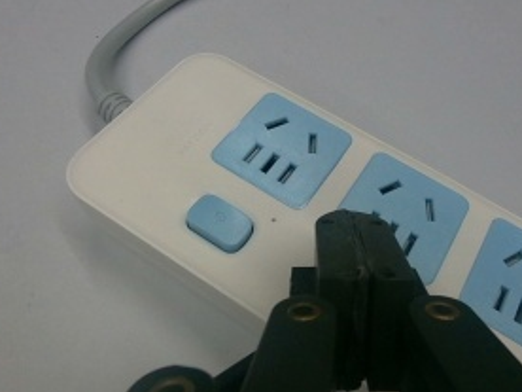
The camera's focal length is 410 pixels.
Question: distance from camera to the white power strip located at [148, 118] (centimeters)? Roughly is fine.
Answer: I'd estimate 13 centimeters.

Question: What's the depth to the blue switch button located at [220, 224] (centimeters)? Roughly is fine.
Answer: I'd say 11 centimeters.

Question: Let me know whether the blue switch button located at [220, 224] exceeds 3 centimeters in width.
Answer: no

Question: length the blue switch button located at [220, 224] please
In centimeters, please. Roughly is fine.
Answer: It measures roughly 2 centimeters.

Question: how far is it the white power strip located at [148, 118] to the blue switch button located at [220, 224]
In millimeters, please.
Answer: Roughly 46 millimeters in a straight line.

